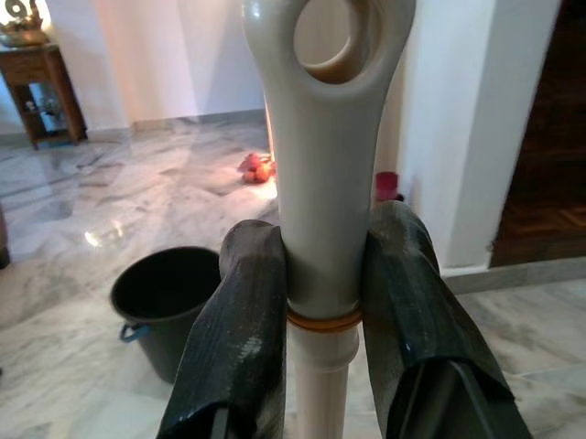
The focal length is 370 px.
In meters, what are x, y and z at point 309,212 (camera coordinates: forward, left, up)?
(0.079, -0.003, 0.001)

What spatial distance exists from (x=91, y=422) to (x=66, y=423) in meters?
0.063

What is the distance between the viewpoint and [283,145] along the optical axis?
73 mm

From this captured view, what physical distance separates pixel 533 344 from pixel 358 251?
1200mm

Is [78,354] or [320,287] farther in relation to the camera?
[78,354]

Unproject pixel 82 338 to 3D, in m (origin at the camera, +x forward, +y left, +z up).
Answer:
(1.136, 0.655, -0.370)

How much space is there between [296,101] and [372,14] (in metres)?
0.019

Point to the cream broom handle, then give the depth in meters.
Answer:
[320, 183], 0.076 meters

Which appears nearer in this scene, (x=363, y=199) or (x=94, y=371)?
(x=363, y=199)

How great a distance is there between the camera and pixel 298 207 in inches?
3.16

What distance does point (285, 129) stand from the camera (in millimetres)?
69

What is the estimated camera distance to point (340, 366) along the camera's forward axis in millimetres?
112

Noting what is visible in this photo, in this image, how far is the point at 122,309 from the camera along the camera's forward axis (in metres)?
0.872

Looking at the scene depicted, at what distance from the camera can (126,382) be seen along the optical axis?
3.242 ft

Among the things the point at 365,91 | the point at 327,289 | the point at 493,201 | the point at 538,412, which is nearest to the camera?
the point at 365,91

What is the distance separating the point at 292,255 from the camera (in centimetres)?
8.9

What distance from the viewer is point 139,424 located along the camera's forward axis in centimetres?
88.7

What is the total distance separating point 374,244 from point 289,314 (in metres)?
0.029
